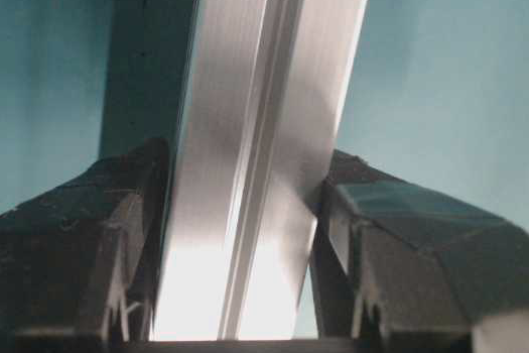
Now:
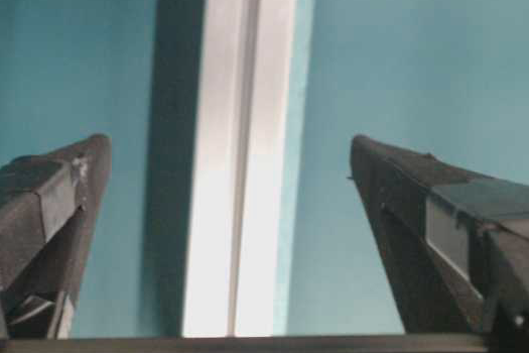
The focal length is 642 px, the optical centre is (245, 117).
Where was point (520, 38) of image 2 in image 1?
out of view
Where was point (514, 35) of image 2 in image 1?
out of view
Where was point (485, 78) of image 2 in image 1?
out of view
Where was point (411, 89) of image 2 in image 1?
out of view
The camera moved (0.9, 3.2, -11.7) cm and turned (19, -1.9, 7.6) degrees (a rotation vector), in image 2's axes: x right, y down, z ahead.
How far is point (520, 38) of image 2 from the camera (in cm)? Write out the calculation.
In image 1: out of view, so can't triangulate
Estimated depth ≈ 29.9 cm
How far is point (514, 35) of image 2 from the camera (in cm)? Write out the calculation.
In image 1: out of view, so can't triangulate
Estimated depth ≈ 29.9 cm
